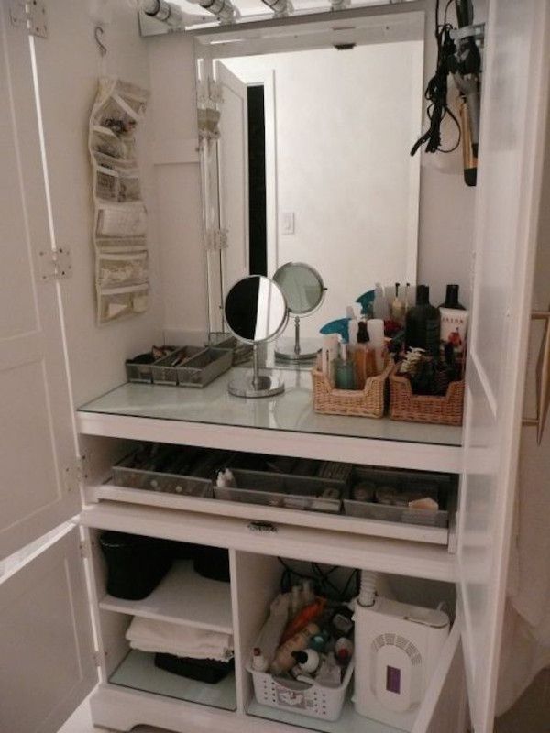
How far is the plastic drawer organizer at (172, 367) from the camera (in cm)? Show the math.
Edges: (125, 369), (232, 365)
Actual span ~ 30.9 cm
Span in the image = sqrt((232 - 125)**2 + (369 - 365)**2) = 107 px
Focal length ~ 580 px
Depth = focal length * actual span / span in the image = 580 * 30.9 / 107 = 167.5 cm
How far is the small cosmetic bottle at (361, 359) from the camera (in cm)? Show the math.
Edges: (362, 320), (358, 389)
Actual span ~ 16.4 cm
Span in the image = sqrt((362 - 358)**2 + (389 - 320)**2) = 69 px
Depth = focal length * actual span / span in the image = 580 * 16.4 / 69 = 137.9 cm
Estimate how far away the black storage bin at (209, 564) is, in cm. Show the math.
Edges: (192, 564), (229, 564)
Actual span ~ 10.6 cm
Span in the image = 229 - 192 = 37 px
Depth = focal length * actual span / span in the image = 580 * 10.6 / 37 = 166.2 cm
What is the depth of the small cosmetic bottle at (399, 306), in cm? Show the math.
Edges: (398, 282), (398, 323)
Actual span ~ 11.2 cm
Span in the image = 323 - 282 = 41 px
Depth = focal length * actual span / span in the image = 580 * 11.2 / 41 = 158.4 cm
